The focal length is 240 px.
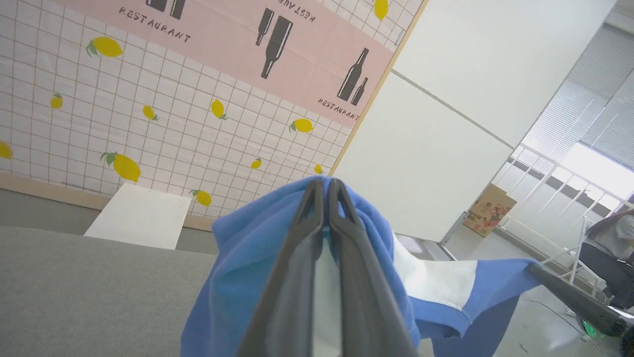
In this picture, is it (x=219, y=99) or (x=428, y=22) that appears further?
(x=428, y=22)

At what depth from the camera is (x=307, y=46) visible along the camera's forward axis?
0.753 m

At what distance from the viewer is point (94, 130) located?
70.7 centimetres

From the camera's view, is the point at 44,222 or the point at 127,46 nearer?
the point at 127,46

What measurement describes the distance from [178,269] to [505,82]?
1.623 meters

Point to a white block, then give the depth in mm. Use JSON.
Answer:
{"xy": [139, 215], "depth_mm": 730}

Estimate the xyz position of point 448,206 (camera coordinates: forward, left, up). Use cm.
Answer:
(159.7, -88.7, -24.6)

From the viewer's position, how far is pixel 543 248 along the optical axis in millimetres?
2984

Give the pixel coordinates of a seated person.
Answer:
(609, 248)

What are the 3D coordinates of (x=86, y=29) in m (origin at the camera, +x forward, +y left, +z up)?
(0.591, 0.584, 0.357)

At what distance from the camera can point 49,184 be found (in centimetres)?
74.7

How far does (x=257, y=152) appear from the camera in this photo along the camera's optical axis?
87.4 cm

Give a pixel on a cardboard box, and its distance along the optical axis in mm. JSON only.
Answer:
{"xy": [488, 210], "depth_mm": 2671}

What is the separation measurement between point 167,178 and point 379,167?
962 millimetres

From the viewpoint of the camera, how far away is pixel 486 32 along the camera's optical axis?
3.564 feet

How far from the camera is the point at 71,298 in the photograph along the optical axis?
300 millimetres

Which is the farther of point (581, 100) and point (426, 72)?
point (581, 100)

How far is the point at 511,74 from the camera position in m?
1.230

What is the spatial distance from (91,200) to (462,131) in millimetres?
1684

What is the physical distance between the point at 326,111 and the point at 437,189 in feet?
3.289
